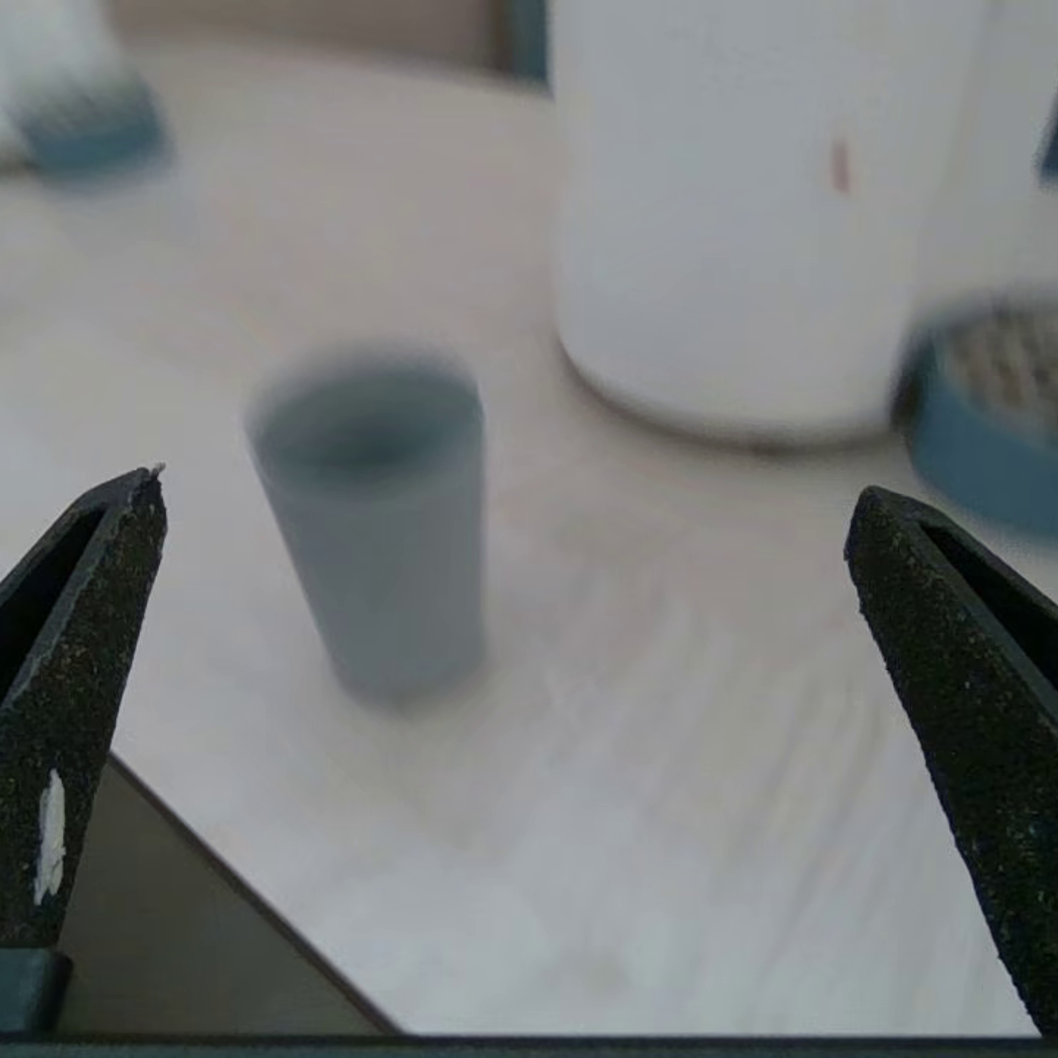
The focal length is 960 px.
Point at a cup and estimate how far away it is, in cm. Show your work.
Pixel: (369, 423)
Edges: (347, 357), (438, 691)
Apparent size = √((438 − 347)² + (691 − 357)²) = 346 px
Physical size ≈ 12.9 cm
Distance from the camera = focal length × physical size ÷ apparent size = 960 × 12.9 ÷ 346 = 35.8 cm
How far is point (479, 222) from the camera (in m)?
0.675
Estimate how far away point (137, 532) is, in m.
0.123
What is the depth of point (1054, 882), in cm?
8.5
